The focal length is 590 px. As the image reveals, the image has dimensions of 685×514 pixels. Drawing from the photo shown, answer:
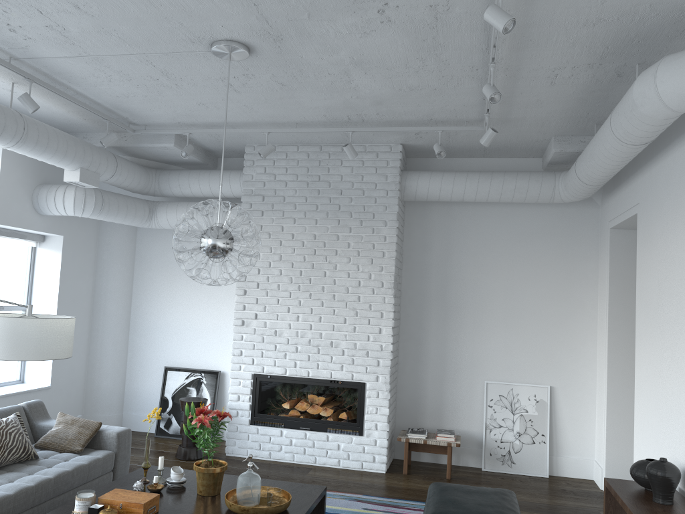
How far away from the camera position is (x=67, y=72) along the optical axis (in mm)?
4455

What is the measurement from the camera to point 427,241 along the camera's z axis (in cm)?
638

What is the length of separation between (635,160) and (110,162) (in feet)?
15.6

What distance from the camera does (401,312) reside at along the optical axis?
6375 millimetres

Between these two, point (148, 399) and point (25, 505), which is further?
point (148, 399)

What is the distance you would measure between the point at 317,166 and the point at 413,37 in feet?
8.66

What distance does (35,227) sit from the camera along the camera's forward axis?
5873 mm

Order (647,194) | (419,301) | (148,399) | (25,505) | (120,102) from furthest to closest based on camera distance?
(148,399), (419,301), (120,102), (647,194), (25,505)

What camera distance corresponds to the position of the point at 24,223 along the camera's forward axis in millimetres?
5732

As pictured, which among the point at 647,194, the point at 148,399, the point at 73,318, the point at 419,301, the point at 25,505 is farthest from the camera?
the point at 148,399

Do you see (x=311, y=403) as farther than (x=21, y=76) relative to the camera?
Yes

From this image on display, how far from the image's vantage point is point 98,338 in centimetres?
679

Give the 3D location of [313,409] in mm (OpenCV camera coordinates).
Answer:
(-289, 1518, 5891)

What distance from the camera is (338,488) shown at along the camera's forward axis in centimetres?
515

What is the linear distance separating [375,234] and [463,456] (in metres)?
2.46

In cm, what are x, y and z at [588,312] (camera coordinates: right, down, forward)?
(248, 56, 599)

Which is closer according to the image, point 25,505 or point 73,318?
point 73,318

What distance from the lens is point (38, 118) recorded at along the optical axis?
570 centimetres

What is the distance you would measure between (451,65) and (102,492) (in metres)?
3.48

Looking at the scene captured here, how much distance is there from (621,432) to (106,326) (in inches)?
217

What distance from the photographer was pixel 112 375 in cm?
683

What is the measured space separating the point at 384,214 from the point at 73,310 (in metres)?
3.56

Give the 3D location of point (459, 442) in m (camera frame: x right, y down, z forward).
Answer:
(1.13, 1.78, 5.69)
